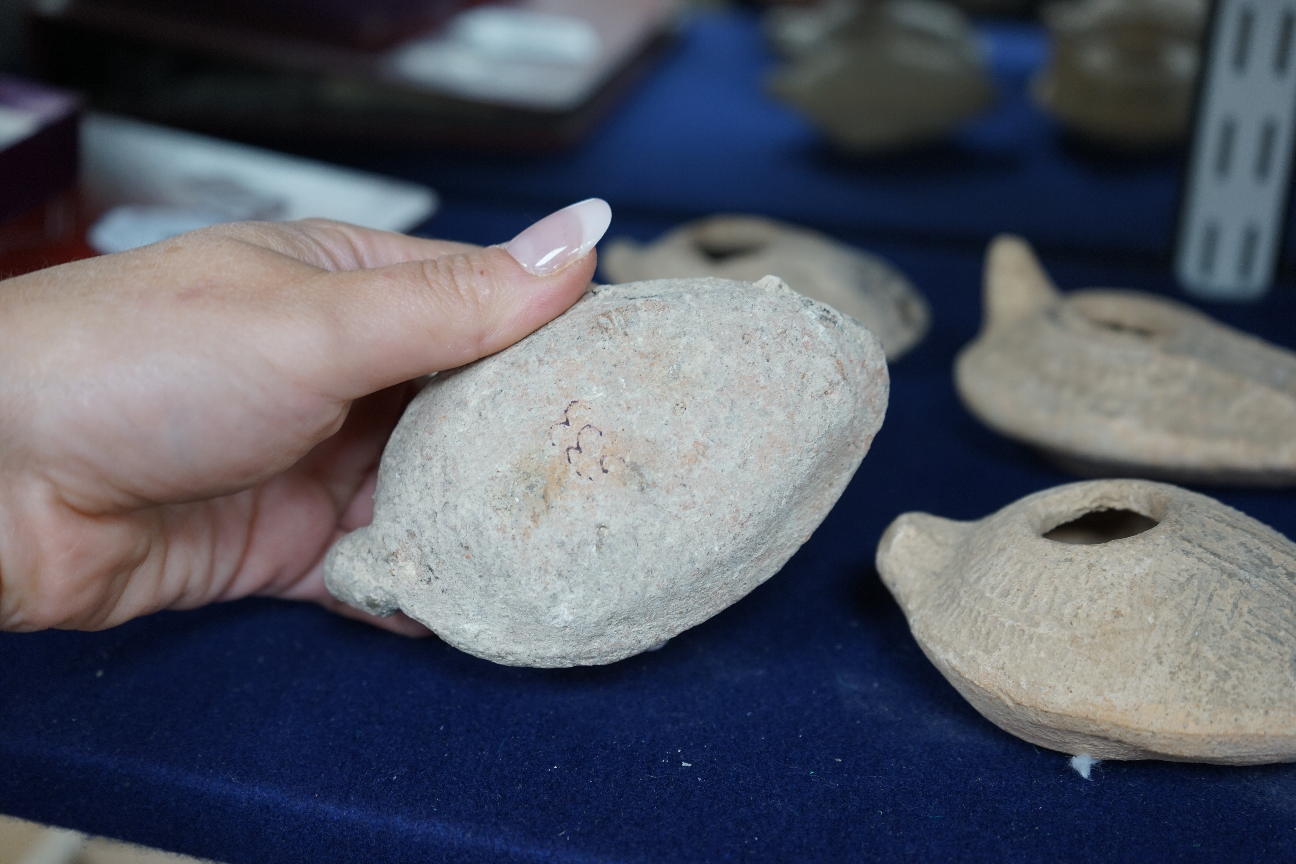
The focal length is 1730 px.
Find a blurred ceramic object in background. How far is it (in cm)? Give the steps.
Location: (788, 263)
Edges: (614, 240), (925, 302)
Size in the image = √((925 - 614)² + (302 - 240)²) = 317 px
True size ≈ 8.0 cm
Distance from the camera = focal length · true size / size in the image = 1730 · 8.0 / 317 = 43.7 cm
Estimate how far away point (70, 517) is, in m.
0.29
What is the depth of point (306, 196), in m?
0.49
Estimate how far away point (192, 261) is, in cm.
28.9
